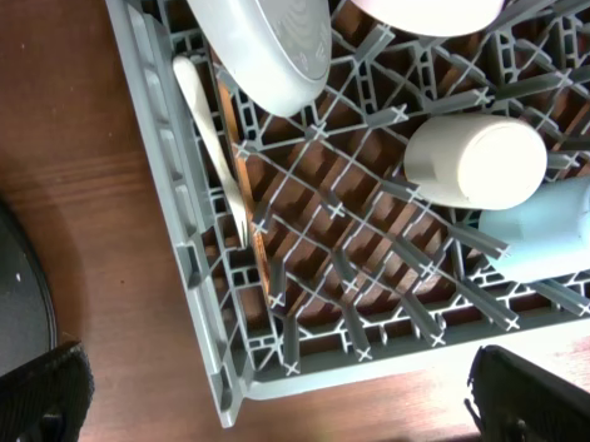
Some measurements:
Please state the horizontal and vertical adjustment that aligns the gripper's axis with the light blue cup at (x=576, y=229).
To line the gripper up with the light blue cup at (x=576, y=229) in its own frame, it should move 0.186 m right and 0.043 m down.

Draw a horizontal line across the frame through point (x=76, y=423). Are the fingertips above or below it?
In the frame, the fingertips are above point (x=76, y=423).

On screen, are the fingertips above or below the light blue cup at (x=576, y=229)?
In the picture, the fingertips are below the light blue cup at (x=576, y=229).

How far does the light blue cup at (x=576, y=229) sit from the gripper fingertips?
Measured at the fingertips, my distance to the light blue cup at (x=576, y=229) is 0.248 m.

